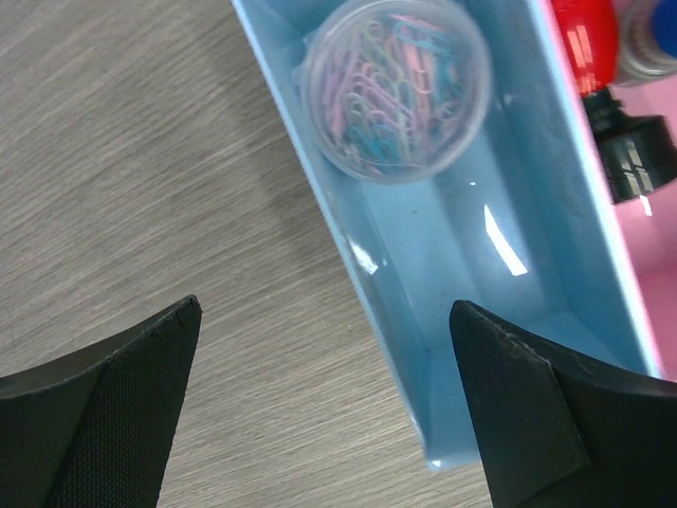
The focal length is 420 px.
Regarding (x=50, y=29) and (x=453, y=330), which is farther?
(x=50, y=29)

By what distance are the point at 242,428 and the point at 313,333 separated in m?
0.071

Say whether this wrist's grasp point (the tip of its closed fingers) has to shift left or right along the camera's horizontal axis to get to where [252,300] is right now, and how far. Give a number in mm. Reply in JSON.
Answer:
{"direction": "left", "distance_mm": 41}

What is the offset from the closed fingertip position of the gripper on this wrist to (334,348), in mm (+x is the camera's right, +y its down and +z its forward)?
(1, 29, 63)

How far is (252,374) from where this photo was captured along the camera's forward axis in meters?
0.222

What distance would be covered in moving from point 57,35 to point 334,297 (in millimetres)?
184

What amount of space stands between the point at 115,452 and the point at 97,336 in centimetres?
16.4

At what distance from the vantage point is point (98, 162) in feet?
0.682

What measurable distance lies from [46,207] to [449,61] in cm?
21.2

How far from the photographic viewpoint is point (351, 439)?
22.2 cm

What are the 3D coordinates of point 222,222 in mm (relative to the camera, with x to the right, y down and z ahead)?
(-58, -17, 206)

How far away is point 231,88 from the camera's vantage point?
0.628 feet

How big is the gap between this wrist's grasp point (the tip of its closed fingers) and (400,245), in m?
0.060

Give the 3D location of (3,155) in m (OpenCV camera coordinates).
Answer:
(-0.175, -0.053, 0.214)

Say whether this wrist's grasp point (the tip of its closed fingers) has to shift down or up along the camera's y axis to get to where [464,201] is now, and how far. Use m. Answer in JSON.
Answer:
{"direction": "up", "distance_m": 0.043}

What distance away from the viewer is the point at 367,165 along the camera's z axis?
0.148 meters

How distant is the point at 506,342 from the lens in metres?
0.106

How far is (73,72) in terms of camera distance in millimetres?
200

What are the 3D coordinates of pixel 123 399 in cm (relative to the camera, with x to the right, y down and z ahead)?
(-4.9, 3.2, 9.3)

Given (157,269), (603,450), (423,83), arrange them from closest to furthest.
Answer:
(603,450)
(423,83)
(157,269)

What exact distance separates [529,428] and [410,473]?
149 mm

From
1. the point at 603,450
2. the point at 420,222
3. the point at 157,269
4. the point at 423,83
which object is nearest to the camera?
the point at 603,450

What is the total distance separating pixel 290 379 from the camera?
8.64 inches

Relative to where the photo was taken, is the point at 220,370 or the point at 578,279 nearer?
the point at 578,279

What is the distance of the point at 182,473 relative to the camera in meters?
0.242
